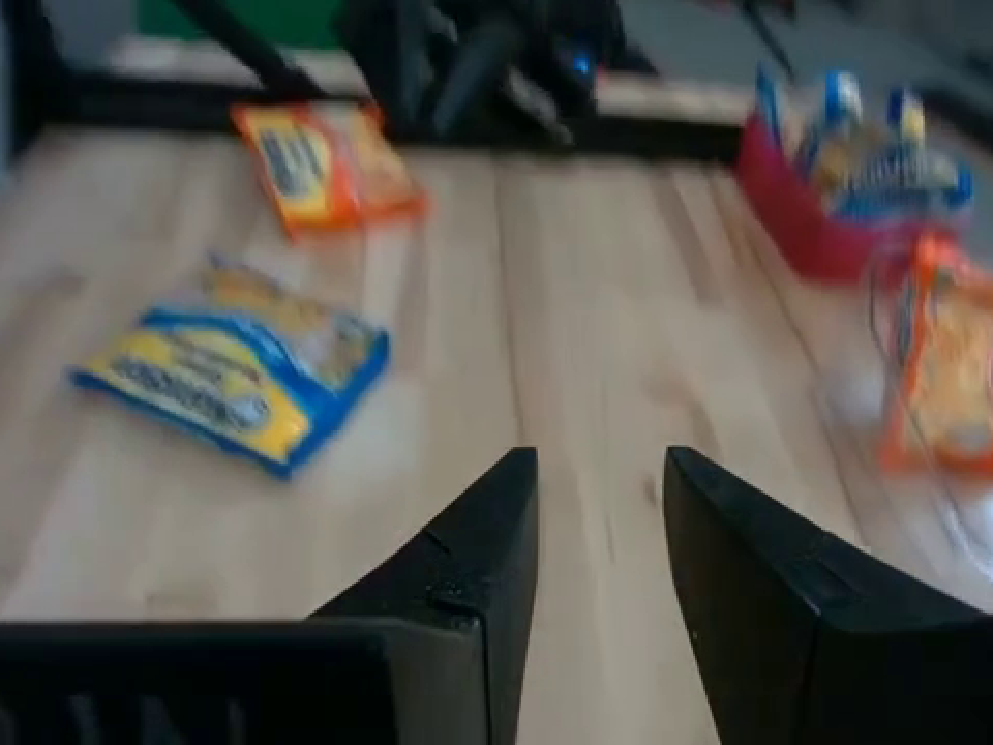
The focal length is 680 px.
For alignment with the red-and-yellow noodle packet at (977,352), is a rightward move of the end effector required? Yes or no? Yes
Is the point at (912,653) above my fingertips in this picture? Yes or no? No
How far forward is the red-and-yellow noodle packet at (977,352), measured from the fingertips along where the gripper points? About 27.8cm
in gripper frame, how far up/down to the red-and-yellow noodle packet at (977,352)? 7.4cm down
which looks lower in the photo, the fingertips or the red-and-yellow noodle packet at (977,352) The fingertips
